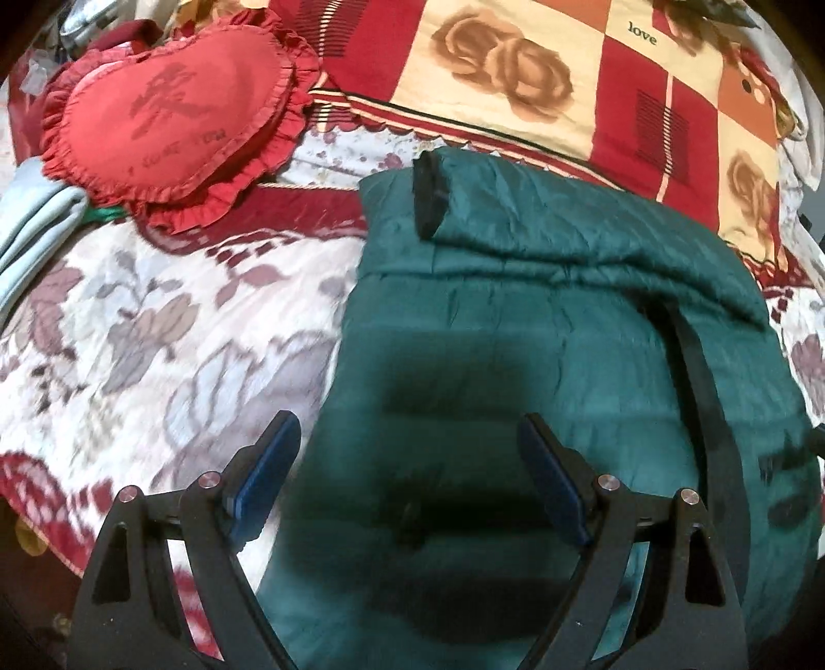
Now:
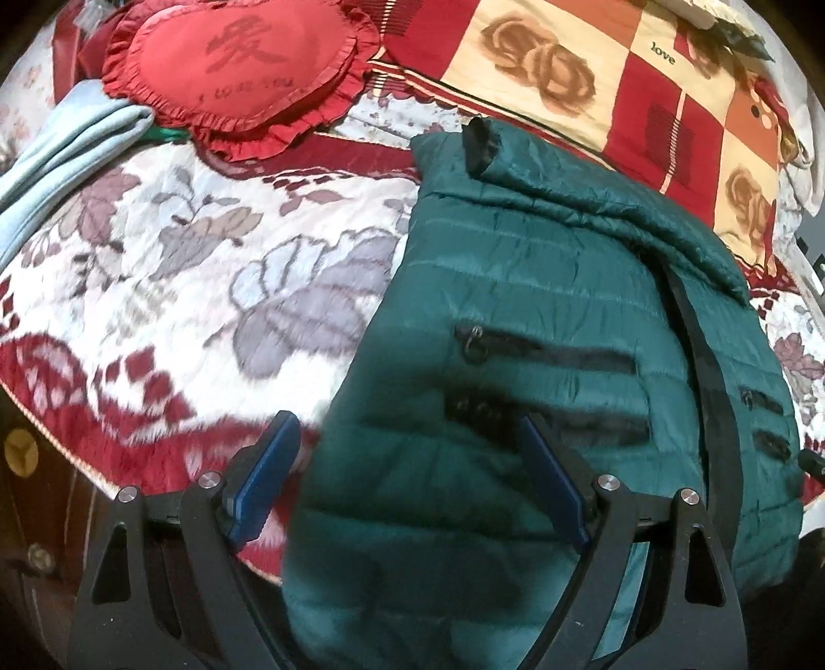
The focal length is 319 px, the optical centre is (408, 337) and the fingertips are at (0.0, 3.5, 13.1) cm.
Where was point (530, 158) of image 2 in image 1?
[497, 202]
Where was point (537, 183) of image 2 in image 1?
[506, 242]
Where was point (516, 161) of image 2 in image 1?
[475, 215]
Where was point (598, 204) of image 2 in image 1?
[590, 256]
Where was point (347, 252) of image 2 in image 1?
[272, 374]
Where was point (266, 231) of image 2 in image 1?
[200, 333]
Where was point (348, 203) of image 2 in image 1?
[283, 287]
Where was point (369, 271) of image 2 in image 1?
[294, 404]
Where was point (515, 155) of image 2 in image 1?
[473, 206]
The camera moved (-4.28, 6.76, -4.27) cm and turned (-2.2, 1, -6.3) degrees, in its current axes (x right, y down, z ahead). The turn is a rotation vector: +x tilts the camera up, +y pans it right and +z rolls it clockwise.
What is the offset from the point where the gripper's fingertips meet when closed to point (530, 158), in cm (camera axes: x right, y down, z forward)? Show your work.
Match in image 1: (497, 202)
Lens distortion: too large to triangulate
Depth: about 23.6 cm
Right of the camera: about 10.9 cm
Down from the camera: about -15.9 cm
Offset = (right, down, depth) - fingertips = (10.9, -15.9, 23.6) - (0.0, 3.5, 13.1) = (10.9, -19.4, 10.5) cm
Between the fingers? no
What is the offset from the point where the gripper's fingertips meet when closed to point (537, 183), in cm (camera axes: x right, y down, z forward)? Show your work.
Match in image 1: (506, 242)
Lens distortion: too large to triangulate
Depth: about 22.7 cm
Right of the camera: about 10.7 cm
Down from the camera: about -12.8 cm
Offset = (right, down, depth) - fingertips = (10.7, -12.8, 22.7) - (0.0, 3.5, 13.1) = (10.7, -16.3, 9.6) cm
Between the fingers? no
